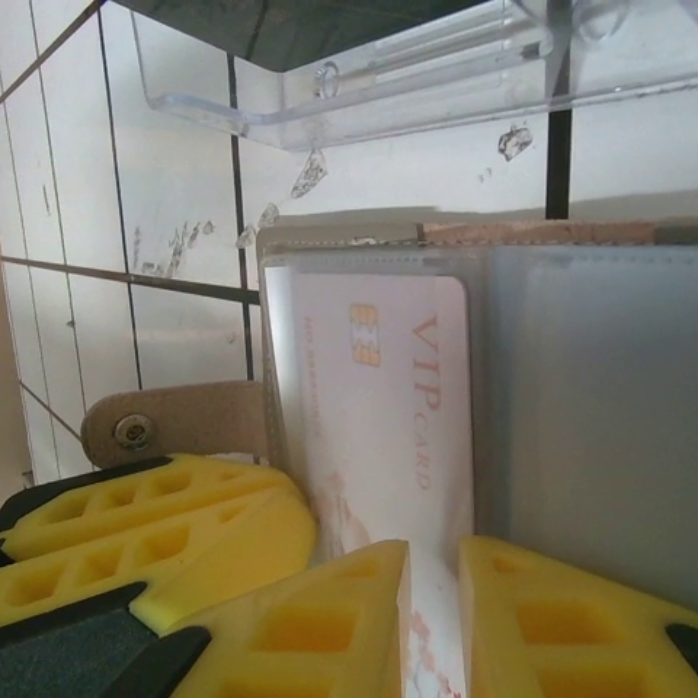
Input: How far from the tips of my gripper is the pale VIP credit card at 381,393, in millimeters? Leave out the unit.
Output: 31
Input: Tell me the sideways offset of the open card holder at 658,466 relative to the end effector. Measure in millimeters. Leave out the unit. Count right as positive.
Output: 27
Input: For the open card holder at 658,466, give the up-or-down offset from the gripper's boresight in the wrist image. Measure in millimeters. Leave out the unit. Positive means up.
Output: 29
